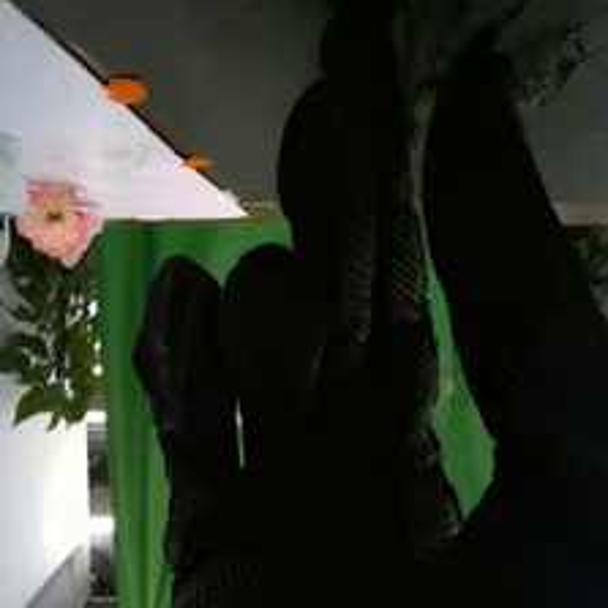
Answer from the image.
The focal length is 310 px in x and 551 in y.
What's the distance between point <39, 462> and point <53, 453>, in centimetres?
about 12.7 centimetres

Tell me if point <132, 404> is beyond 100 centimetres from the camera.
yes

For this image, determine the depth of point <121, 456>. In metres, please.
about 1.389 metres

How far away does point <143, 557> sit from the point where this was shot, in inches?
about 55.8 inches

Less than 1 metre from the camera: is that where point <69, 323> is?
no

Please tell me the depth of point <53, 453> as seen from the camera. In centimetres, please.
about 278.0 centimetres

